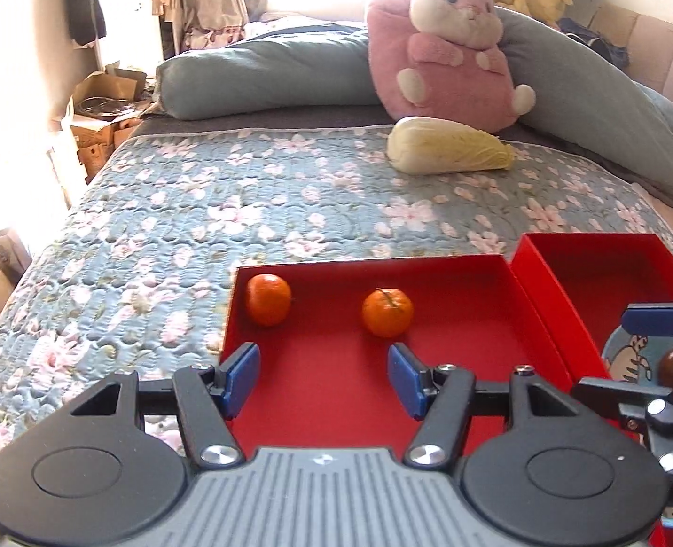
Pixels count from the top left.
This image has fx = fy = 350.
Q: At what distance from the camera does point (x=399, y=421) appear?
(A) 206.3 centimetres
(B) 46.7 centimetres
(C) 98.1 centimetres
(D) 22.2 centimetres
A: (D)
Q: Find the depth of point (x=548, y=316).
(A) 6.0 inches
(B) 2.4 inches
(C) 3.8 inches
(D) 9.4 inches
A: (D)
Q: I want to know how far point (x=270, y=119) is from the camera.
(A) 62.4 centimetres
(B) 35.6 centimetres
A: (A)
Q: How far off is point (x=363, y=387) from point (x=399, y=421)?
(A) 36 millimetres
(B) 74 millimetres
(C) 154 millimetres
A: (A)
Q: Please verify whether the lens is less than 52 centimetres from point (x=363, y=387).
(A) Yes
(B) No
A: (A)
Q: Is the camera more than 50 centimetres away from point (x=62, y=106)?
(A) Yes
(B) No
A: (A)
